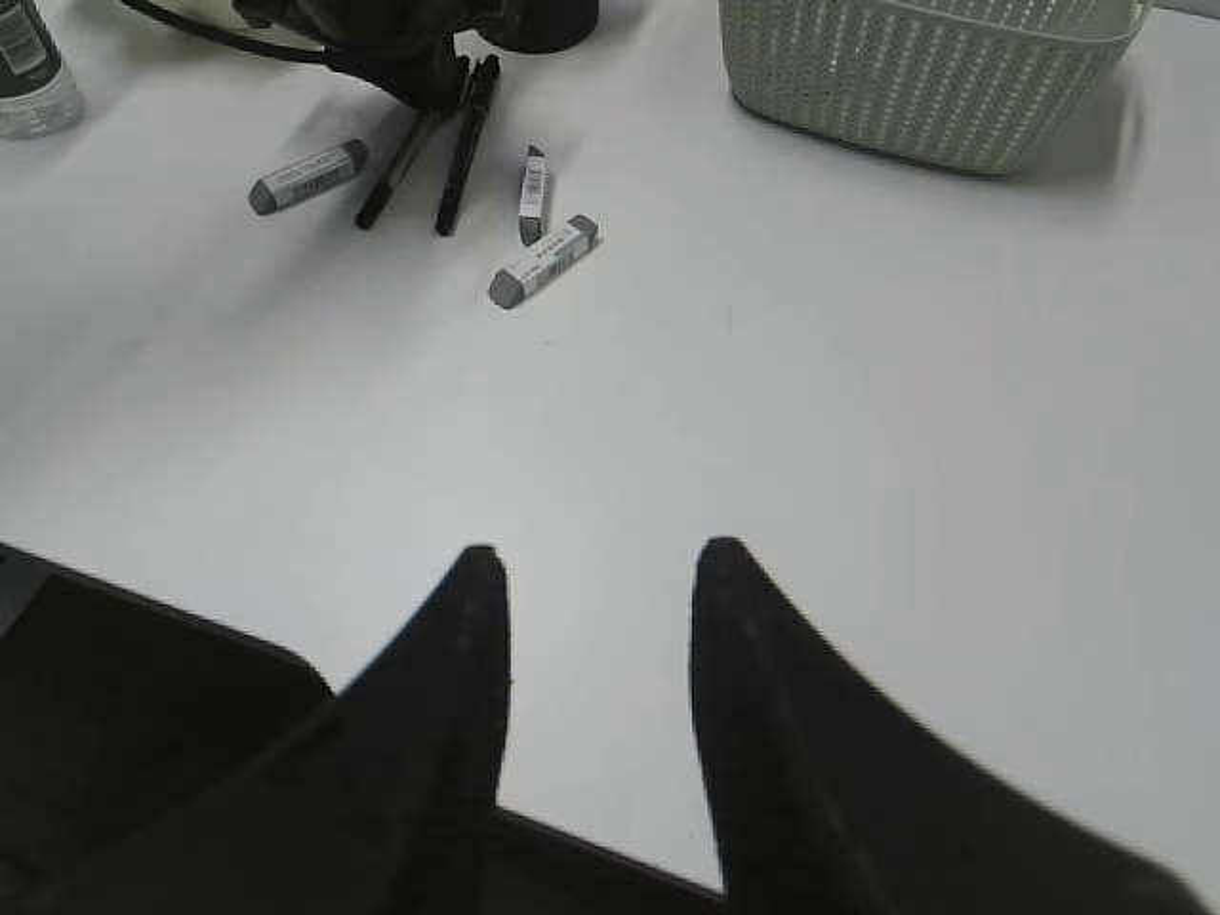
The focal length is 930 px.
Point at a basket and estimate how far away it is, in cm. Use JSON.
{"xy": [955, 84], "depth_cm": 44.2}
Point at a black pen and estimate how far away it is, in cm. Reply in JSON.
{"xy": [485, 77], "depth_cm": 51.5}
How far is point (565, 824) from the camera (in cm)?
30.8
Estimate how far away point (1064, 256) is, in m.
0.454
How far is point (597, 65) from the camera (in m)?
0.534
